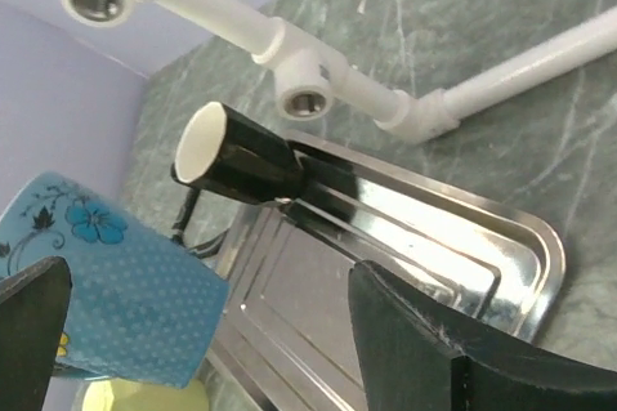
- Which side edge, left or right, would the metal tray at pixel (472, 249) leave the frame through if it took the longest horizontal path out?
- left
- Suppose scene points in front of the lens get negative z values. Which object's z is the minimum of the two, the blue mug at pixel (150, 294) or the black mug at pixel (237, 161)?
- the black mug
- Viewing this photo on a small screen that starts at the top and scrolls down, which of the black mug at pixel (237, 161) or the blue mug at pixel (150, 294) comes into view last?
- the blue mug
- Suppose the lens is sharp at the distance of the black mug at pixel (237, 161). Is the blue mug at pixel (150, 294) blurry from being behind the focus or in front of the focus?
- in front of the focus
